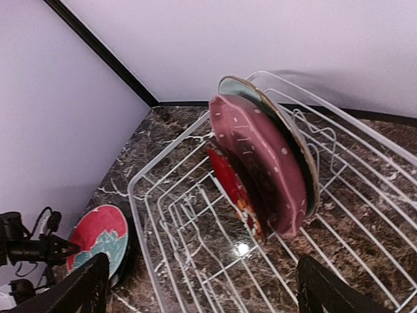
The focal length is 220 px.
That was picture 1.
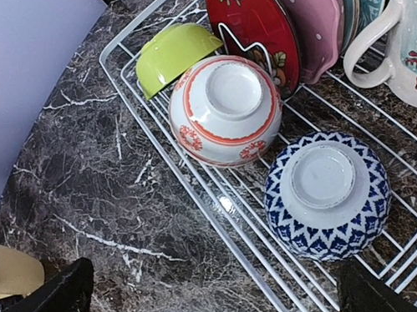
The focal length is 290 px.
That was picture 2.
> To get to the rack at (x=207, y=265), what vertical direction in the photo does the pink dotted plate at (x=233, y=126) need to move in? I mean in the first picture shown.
Down
